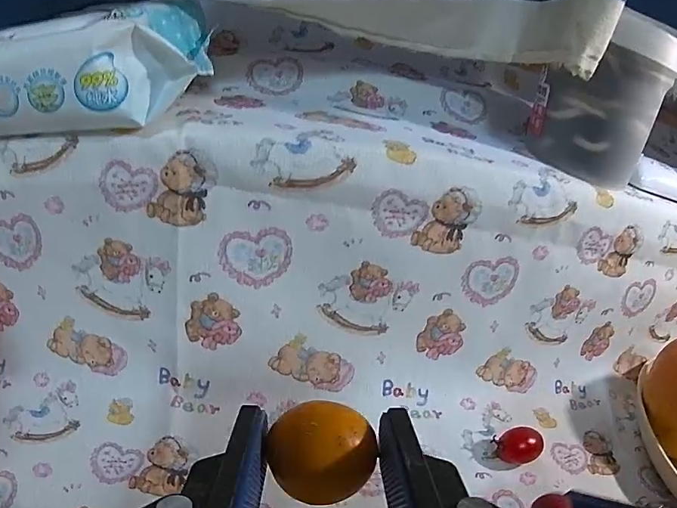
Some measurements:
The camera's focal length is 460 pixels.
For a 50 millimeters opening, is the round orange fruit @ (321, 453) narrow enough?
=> Yes
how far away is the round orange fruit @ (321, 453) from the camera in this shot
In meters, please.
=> 0.107 meters
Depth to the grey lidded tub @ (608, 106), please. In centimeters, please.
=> 21.3 centimeters
